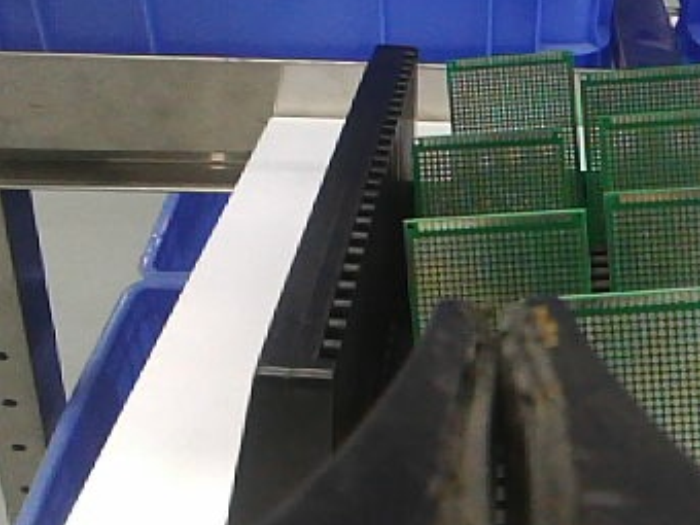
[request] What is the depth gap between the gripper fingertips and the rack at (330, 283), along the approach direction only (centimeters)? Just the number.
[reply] 16.0
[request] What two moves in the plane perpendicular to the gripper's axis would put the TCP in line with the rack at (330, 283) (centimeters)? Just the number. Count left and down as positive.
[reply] [4.4, 6.8]
